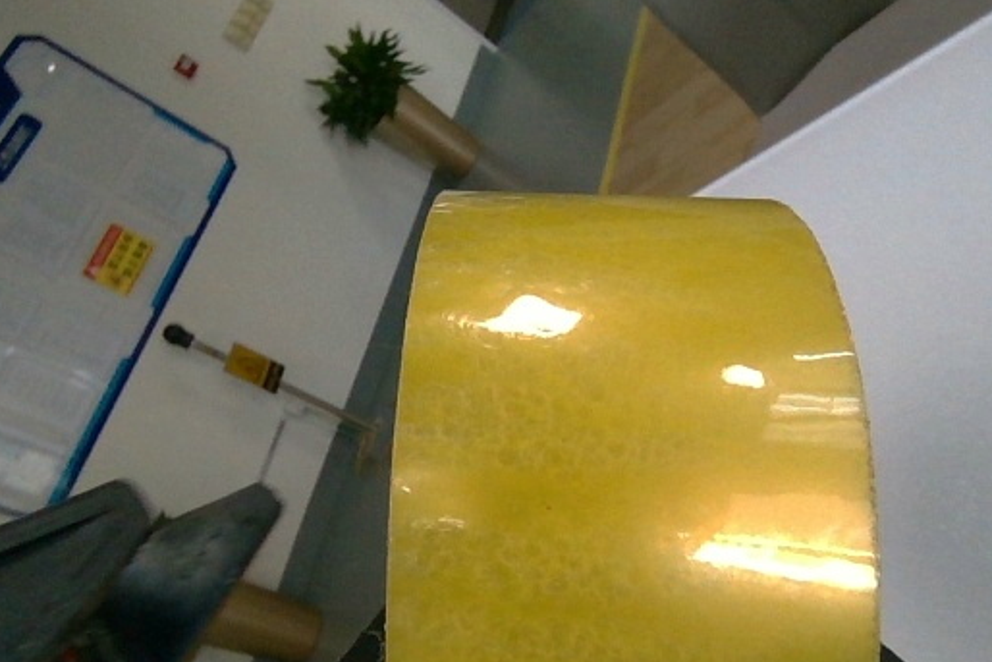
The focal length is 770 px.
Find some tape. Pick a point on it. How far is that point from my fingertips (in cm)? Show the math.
Where the fingertips would meet: at (606, 613), depth ≈ 10.0 cm
Tape: at (632, 547), depth ≈ 7.2 cm
Forward = object depth - fingertip depth = 7.2 - 10.0 = -2.8 cm
Right of the fingertips ≈ 0.0 cm
Down from the fingertips ≈ -1.2 cm
Straight-line distance = √(forward² + right² + down²) = √((-2.8)² + 0.0² + (-1.2)²) = 3.0 cm
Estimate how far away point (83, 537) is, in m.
0.157
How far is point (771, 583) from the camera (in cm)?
7.2
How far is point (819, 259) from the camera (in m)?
0.087
